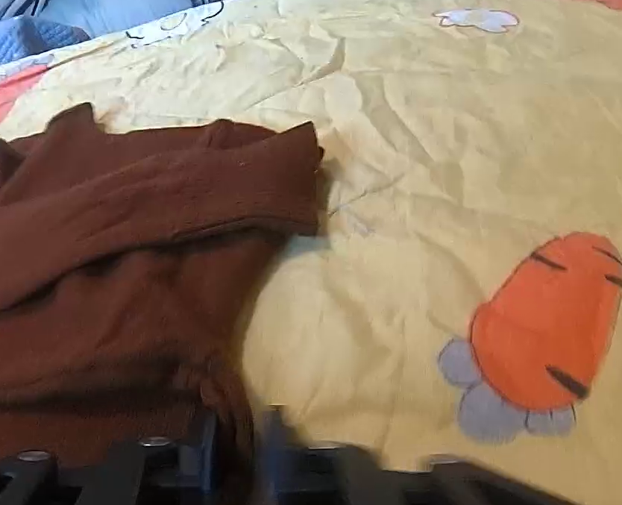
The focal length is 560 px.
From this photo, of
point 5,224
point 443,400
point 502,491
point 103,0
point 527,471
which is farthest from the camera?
point 103,0

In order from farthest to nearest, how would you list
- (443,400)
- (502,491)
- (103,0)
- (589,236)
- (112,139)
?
(103,0) > (112,139) > (589,236) > (443,400) > (502,491)

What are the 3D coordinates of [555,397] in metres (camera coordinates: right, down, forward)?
(0.072, 0.041, 0.148)

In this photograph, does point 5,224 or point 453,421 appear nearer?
point 453,421

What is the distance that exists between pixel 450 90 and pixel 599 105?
8.6cm

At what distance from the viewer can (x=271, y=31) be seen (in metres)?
0.432

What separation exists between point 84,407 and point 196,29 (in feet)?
1.330

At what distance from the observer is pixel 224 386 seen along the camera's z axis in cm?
15.8

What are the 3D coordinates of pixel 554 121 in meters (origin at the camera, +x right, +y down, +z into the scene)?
(0.124, -0.067, 0.259)

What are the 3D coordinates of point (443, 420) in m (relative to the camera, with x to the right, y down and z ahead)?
(0.038, 0.047, 0.151)

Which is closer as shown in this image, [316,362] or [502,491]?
[502,491]

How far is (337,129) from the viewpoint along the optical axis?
284mm

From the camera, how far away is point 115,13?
63.85 inches

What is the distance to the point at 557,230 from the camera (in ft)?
0.657

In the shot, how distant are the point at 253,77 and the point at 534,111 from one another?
7.22 inches

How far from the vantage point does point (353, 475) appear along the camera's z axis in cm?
8.5

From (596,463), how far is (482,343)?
53 millimetres

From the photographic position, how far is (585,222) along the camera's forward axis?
200 millimetres

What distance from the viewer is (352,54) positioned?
362 millimetres

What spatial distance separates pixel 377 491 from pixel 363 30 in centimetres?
37.7

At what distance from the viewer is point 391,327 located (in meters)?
0.180

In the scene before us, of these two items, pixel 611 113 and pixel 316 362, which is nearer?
pixel 316 362

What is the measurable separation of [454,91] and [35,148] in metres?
0.256
